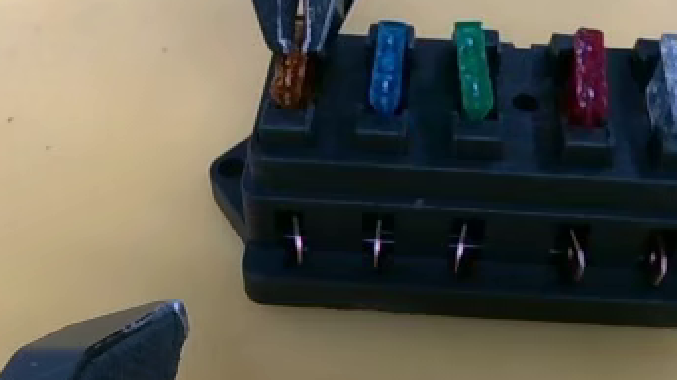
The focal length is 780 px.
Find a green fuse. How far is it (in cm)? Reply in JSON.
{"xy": [468, 34], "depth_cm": 13.2}
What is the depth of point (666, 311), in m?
0.136
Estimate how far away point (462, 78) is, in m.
0.128
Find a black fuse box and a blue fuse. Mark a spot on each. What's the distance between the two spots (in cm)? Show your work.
Black fuse box: pixel (521, 212), depth ≈ 12.7 cm
Blue fuse: pixel (392, 34), depth ≈ 13.4 cm
Difference across the image ≈ 3.7 cm
Depth difference = 13.4 − 12.7 = 0.7 cm
Straight-line distance = √(difference across the image² + depth difference²) = √(3.7² + 0.7²) = 3.8 cm
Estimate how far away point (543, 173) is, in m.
0.124
